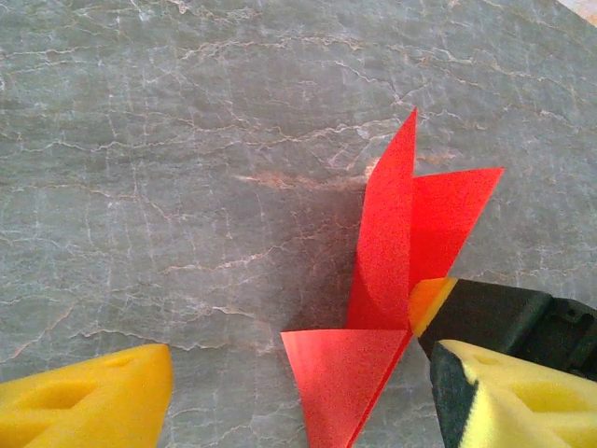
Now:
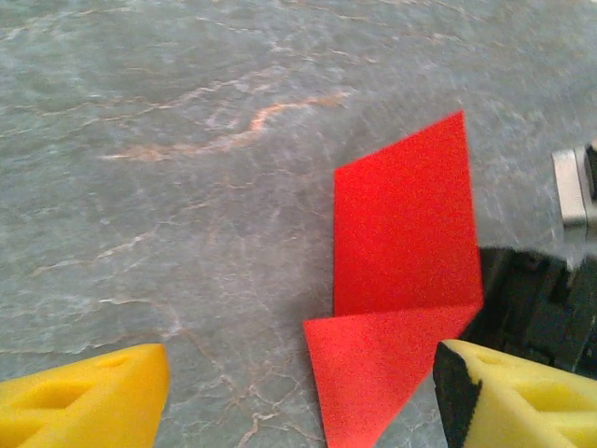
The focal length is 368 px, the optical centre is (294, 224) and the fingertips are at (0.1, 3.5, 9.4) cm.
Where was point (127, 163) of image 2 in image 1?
[256, 186]
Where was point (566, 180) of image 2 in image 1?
out of view
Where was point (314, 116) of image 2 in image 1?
[420, 171]
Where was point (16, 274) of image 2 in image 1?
[152, 268]
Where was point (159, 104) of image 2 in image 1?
[291, 136]
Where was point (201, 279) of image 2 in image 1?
[298, 306]
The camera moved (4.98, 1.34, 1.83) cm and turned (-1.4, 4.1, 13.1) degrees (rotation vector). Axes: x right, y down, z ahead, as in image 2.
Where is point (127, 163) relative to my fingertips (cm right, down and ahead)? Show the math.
Same point in image 1: (256, 186)
Lens distortion: small
With the camera's turn undone = (256, 186) rotated by (1.4, -4.1, -13.1) degrees = (220, 189)
Shift in x = 220 - 127 = 93 px
Pixels from centre = 220 - 294 = -74 px
Depth = (focal length × move right - pixels from centre × move ahead) / shift = (368 × 4.98 - (-74) × 1.83) / 93 = (1832.64 - (-135.42)) / 93 = 1968.06 / 93 = 21.2 cm
Right of the camera = (x - centre x) × depth / focal length = (127 - 294) × 21.2 / 368 = -9.6 cm
Down from the camera = (y - centre y) × depth / focal length = (163 - 224) × 21.2 / 368 = -3.5 cm
Offset = (right, down, depth) - fingertips = (-9.6, -3.5, 21.2) - (0.1, 3.5, 9.4) = (-9.7, -7.0, 11.8) cm
Would the fingertips close on that exact spot? no
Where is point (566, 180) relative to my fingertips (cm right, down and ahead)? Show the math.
Same point in image 1: out of view, so can't triangulate
Depth ≈ 17.4 cm
Right of the camera ≈ 13.1 cm
Down from the camera ≈ -2.1 cm
Offset = (right, down, depth) - fingertips = (13.1, -2.1, 17.4) - (0.1, 3.5, 9.4) = (13.0, -5.6, 8.0) cm
Would the fingertips close on that exact spot? no
